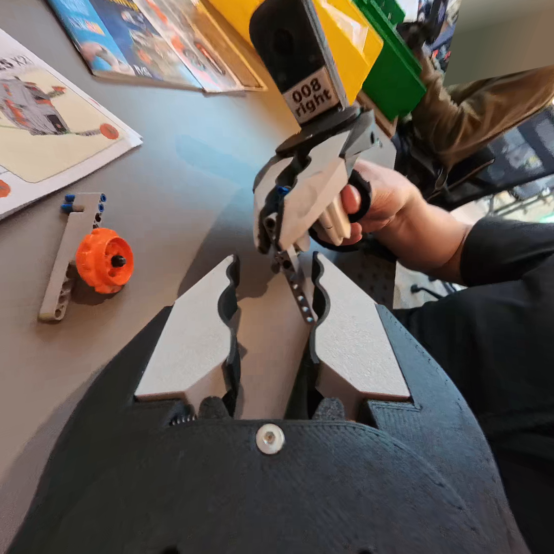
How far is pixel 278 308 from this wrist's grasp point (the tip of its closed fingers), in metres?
0.085

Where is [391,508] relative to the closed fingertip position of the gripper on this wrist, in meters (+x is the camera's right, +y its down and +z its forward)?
(0.021, 0.055, -0.112)

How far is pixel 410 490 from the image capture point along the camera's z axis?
0.141 feet

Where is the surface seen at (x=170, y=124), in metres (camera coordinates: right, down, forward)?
(-0.107, -0.153, 0.234)

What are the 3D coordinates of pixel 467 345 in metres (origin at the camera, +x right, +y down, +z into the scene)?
(0.194, 0.069, 0.236)

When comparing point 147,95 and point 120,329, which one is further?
point 147,95

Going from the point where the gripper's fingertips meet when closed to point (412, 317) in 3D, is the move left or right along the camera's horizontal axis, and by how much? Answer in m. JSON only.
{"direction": "right", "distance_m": 0.177}

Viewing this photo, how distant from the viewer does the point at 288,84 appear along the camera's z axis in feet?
0.615

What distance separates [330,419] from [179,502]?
0.034m

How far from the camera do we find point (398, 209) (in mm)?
223

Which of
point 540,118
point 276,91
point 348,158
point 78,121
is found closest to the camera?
point 348,158

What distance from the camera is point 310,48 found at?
166 millimetres

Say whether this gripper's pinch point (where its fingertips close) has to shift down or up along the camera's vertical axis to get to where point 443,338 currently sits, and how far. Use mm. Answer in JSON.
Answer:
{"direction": "down", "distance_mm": 82}

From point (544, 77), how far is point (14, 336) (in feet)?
3.924

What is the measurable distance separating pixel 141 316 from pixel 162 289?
0.93 inches

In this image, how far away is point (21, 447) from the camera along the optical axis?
113mm

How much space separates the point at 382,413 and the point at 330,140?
0.163 meters

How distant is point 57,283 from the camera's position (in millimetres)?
135

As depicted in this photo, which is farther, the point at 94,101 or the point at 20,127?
the point at 94,101

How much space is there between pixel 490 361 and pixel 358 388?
239 mm

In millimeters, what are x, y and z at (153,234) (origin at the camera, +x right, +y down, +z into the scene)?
(-98, -34, 185)

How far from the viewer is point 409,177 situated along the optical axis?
94.4 cm

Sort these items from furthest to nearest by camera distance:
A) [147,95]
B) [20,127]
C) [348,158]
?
[147,95], [20,127], [348,158]

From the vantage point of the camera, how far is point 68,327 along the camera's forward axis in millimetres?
138

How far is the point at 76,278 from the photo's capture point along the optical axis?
14.8cm

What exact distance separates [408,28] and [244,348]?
1.028m

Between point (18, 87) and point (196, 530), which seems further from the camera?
point (18, 87)
